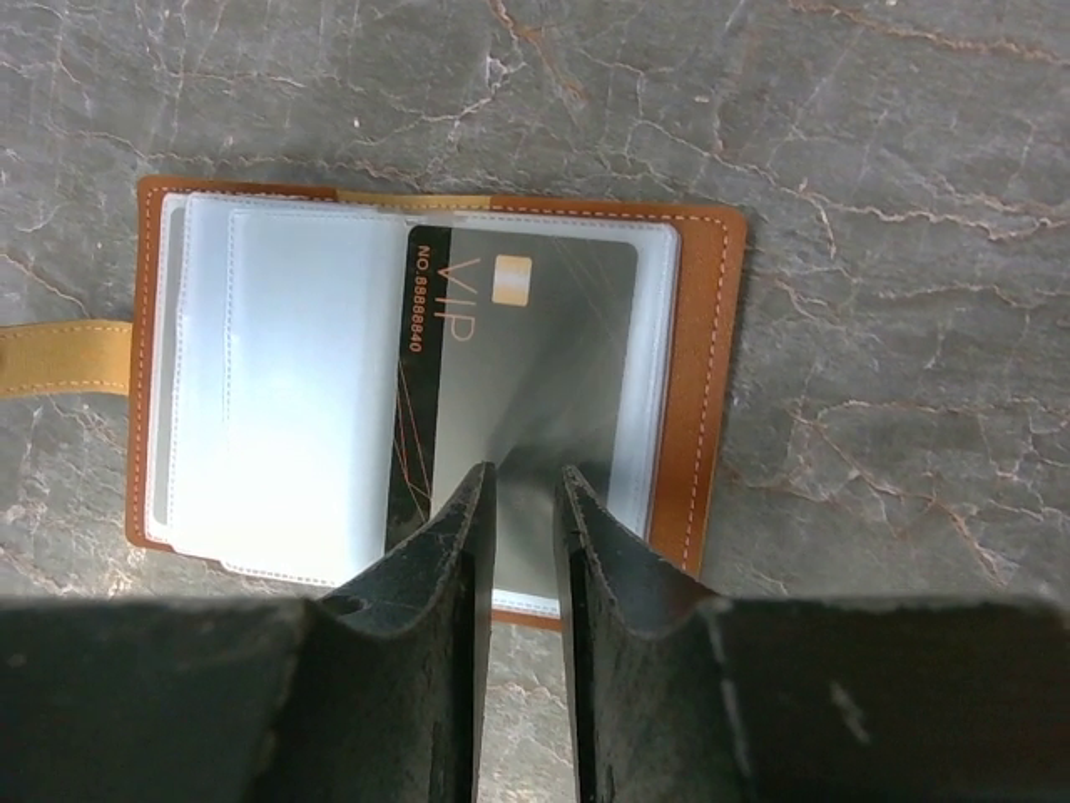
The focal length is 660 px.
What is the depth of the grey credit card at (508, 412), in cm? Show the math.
True size ~ 5.3 cm
Opposite edges: (398, 402), (616, 423)
Apparent size = sqrt((616 - 398)**2 + (423 - 402)**2) = 219 px
Depth = focal length * true size / apparent size = 660 * 5.3 / 219 = 16.0 cm
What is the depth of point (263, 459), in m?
0.169
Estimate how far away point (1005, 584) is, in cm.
13.8
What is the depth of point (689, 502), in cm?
15.1
